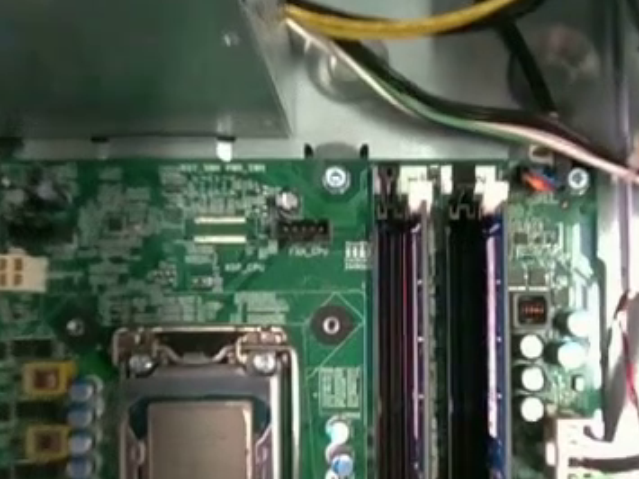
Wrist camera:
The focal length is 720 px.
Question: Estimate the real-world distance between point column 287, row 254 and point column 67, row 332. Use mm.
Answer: I get 69 millimetres.

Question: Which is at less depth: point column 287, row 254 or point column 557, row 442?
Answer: The closer one is point column 557, row 442.

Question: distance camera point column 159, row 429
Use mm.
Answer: Roughly 205 millimetres from the viewpoint.

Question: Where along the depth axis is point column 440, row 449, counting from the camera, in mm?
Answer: That's 200 millimetres.

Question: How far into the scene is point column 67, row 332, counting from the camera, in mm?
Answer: Maybe 216 millimetres.

